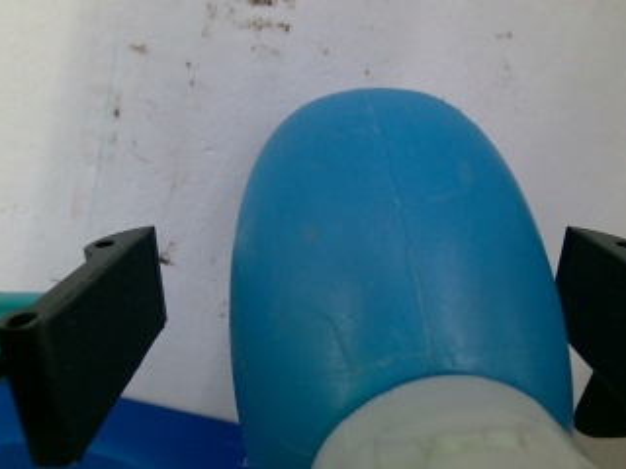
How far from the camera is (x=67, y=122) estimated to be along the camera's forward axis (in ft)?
0.676

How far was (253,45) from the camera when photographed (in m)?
0.202

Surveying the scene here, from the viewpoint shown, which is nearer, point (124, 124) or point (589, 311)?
point (589, 311)

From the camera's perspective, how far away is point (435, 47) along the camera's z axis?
20.6 centimetres

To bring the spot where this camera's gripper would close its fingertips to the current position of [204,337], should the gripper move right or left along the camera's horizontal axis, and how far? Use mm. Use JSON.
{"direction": "left", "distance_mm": 71}

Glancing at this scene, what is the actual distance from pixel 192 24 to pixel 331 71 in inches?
2.69

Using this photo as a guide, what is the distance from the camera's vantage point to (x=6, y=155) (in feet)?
0.684

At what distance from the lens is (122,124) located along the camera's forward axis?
0.207 metres

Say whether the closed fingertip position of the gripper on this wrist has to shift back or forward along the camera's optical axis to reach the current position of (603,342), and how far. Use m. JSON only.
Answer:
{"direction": "back", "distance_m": 0.028}

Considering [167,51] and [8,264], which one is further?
[8,264]

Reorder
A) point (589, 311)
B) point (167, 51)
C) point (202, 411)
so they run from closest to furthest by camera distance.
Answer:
point (589, 311) → point (167, 51) → point (202, 411)

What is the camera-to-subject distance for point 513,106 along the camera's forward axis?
213 millimetres

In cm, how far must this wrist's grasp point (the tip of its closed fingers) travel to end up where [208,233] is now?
12.7

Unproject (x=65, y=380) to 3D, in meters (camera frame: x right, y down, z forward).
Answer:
(-0.039, 0.023, 0.067)

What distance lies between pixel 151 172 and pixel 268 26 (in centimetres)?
9.1

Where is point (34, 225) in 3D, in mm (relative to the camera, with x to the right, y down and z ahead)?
(-142, -5, 217)

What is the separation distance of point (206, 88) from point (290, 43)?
0.150 feet

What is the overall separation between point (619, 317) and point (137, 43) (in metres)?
0.213

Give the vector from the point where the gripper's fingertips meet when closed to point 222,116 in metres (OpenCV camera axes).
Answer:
(-0.056, -0.066, 0.095)

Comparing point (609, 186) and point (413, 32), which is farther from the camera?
point (609, 186)

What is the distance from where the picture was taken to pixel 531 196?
22.5 centimetres

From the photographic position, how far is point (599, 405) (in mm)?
261

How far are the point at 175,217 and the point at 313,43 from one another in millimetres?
110

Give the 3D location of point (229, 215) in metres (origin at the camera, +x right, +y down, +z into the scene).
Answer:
(-0.043, -0.010, 0.220)

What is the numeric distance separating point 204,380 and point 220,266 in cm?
6.8

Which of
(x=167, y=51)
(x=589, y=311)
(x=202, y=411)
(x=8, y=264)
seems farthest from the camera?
(x=202, y=411)

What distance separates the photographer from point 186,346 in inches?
9.25
